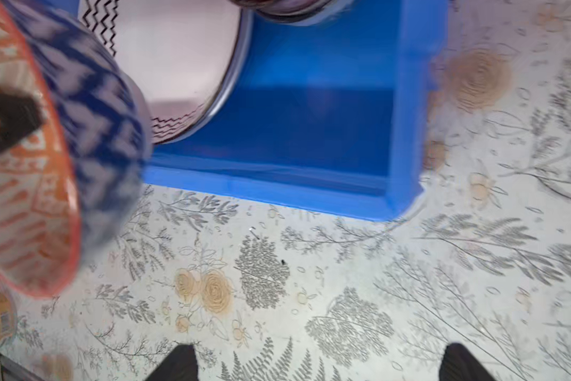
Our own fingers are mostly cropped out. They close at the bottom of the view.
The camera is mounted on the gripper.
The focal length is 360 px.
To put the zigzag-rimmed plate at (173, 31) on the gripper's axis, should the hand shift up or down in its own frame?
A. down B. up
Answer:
B.
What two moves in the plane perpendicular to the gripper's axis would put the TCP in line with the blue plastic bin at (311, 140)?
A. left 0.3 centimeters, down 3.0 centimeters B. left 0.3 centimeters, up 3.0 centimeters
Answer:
A.
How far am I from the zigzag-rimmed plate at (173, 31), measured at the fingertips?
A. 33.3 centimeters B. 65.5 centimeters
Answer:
A.
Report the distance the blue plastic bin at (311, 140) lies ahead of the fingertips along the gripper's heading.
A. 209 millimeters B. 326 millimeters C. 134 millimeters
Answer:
A.
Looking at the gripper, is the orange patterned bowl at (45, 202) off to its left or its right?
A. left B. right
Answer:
A.
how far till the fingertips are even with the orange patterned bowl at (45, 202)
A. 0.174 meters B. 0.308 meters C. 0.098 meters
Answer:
C.
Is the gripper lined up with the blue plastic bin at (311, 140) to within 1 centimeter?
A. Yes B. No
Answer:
B.
